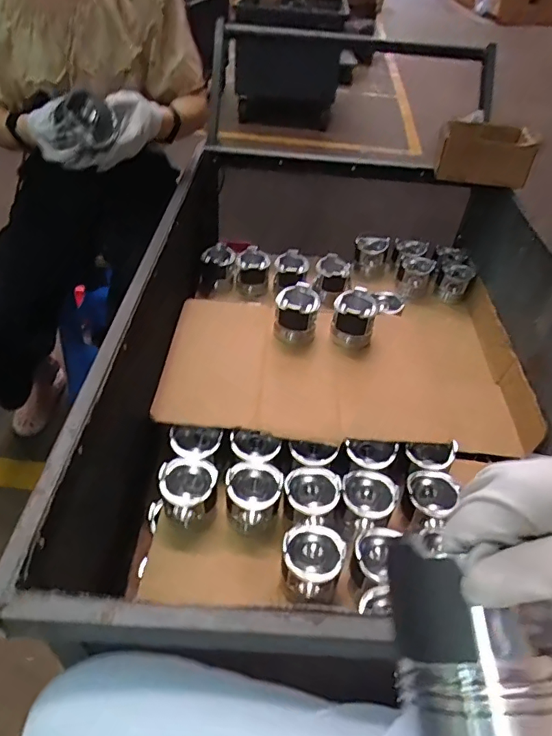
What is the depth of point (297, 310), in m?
0.944
